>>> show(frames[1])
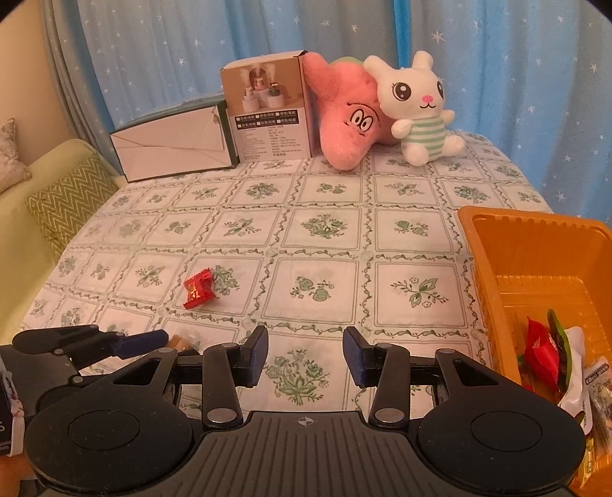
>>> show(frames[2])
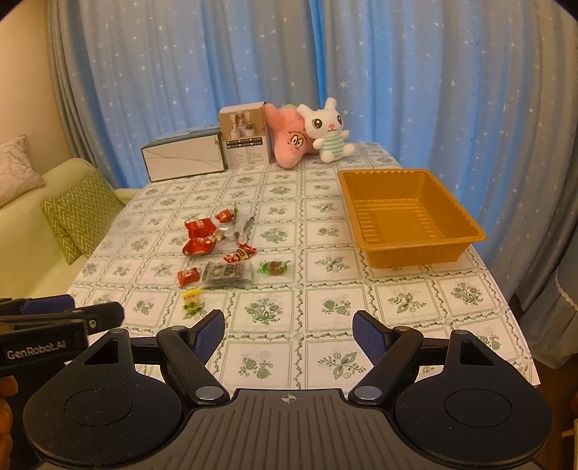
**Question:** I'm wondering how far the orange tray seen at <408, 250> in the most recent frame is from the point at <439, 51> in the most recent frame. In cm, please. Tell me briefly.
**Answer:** Roughly 81 centimeters in a straight line.

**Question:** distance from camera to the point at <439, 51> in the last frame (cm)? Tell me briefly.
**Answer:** Somewhere near 63 centimeters.

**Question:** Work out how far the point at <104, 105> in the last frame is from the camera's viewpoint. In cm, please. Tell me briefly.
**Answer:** 106 centimeters or so.

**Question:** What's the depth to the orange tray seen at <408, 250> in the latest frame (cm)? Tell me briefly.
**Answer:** Maybe 36 centimeters.

